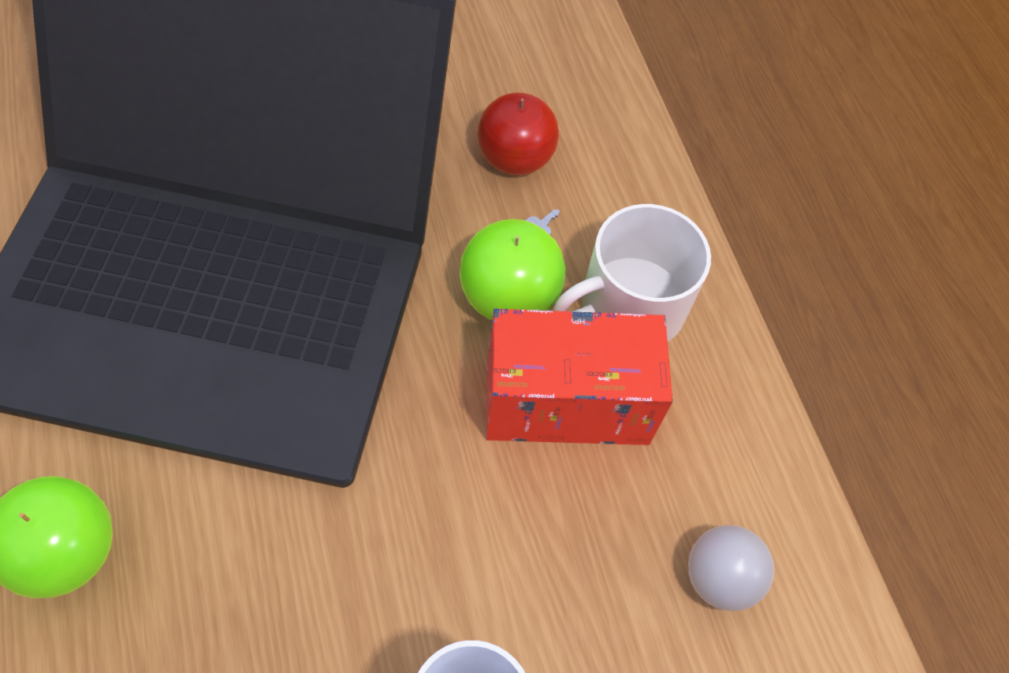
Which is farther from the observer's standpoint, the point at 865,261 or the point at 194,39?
the point at 865,261

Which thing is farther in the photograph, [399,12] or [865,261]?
[865,261]

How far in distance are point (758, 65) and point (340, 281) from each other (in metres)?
1.69

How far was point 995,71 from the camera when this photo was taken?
2.21 m

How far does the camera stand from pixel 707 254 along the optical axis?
0.71 meters

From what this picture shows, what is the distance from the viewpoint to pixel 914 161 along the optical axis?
6.772 ft

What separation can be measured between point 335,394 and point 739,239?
4.556 feet

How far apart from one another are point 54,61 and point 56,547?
38.1cm

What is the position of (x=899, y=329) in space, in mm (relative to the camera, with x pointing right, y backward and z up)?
(769, -1859, 15)

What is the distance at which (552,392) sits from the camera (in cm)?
64.3

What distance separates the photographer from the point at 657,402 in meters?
0.65

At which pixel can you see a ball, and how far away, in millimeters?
(731, 567), 620 millimeters

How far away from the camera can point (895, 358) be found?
1.83m

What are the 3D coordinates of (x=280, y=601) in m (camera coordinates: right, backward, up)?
(-0.151, -0.644, -0.179)

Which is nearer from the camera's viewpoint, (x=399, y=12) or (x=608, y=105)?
(x=399, y=12)

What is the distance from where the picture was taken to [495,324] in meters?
0.67

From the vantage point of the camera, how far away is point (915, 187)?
6.663 ft

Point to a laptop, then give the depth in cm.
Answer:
(224, 223), 77.0 cm

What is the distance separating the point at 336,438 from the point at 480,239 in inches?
7.10
